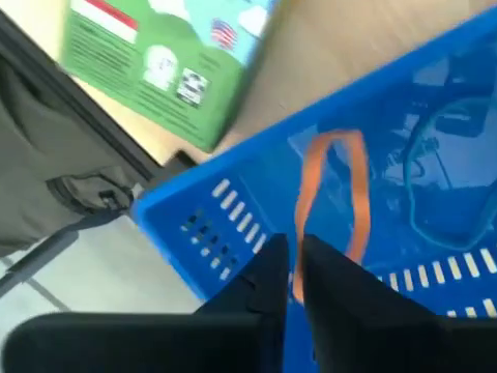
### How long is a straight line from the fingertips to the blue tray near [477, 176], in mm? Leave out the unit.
90

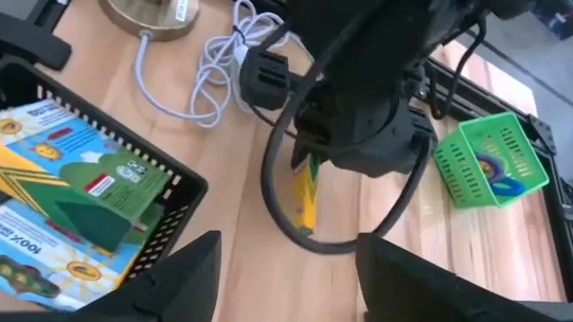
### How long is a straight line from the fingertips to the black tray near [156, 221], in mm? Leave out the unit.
165

